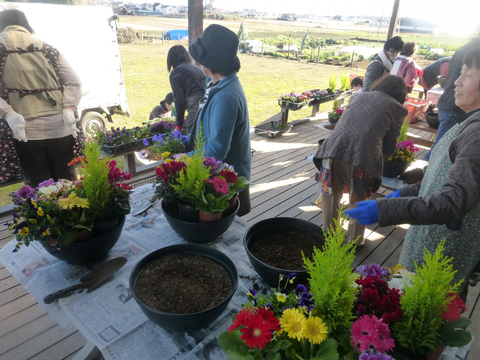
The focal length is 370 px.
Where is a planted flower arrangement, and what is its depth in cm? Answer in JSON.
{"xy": [75, 210], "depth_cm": 128.9}
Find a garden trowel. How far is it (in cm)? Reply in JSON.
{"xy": [89, 279], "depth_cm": 125.3}
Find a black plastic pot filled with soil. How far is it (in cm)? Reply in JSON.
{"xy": [184, 286], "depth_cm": 118.0}
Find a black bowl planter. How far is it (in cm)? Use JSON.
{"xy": [195, 316], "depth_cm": 103.0}
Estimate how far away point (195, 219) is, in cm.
145.6
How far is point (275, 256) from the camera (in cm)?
130.2
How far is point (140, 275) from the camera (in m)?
1.21
